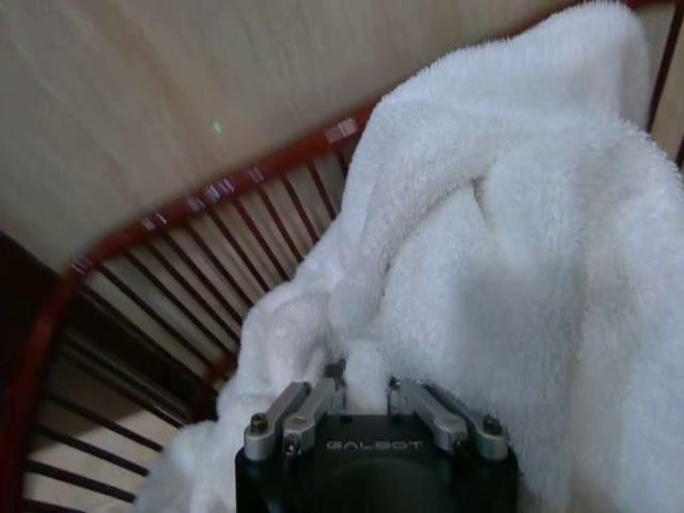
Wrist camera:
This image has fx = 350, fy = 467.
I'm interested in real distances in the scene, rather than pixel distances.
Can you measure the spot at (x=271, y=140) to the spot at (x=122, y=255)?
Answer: ~13.1 cm
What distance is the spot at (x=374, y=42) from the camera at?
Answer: ~22.5 cm
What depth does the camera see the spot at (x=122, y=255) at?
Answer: ~25.9 cm
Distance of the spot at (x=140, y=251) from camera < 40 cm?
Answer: yes
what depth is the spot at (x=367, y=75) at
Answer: ~23.5 cm
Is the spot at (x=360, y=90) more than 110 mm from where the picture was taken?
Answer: yes
